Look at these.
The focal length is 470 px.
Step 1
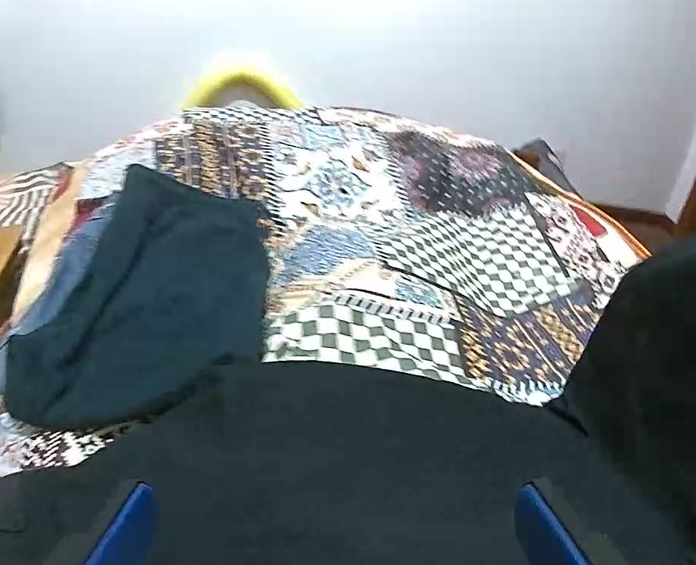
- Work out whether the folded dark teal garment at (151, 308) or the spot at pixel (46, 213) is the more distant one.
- the spot at pixel (46, 213)
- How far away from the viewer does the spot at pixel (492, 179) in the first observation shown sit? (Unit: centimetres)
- approximately 71 cm
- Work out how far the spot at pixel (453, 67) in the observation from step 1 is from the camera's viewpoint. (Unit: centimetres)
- approximately 151 cm
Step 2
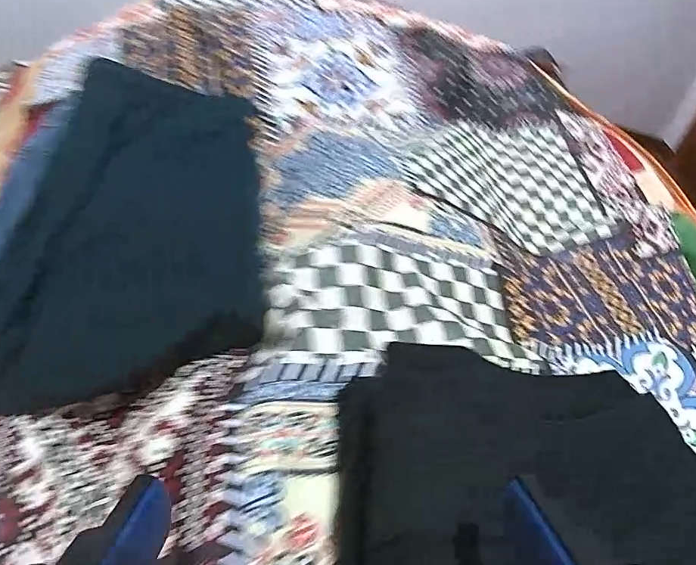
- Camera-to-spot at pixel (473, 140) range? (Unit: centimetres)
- approximately 52 cm
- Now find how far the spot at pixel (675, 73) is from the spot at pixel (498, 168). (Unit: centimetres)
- approximately 198 cm
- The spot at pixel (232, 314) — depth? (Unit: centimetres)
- approximately 27 cm
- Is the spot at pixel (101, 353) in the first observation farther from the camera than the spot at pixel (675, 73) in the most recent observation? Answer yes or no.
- no
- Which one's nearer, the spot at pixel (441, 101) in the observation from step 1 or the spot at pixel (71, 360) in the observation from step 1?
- the spot at pixel (71, 360) in the observation from step 1
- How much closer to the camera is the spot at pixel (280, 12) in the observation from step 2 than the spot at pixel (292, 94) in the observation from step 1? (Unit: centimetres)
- 86 cm
